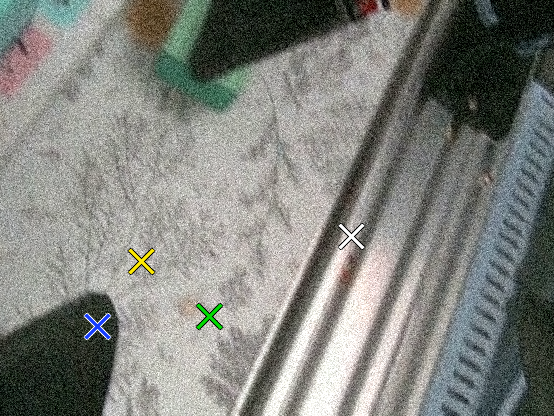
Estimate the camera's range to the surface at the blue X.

~13.8 cm

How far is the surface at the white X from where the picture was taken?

~37.6 cm

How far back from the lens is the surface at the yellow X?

~32.0 cm

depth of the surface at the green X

~32.8 cm

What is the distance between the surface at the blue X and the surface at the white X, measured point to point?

~25.2 cm

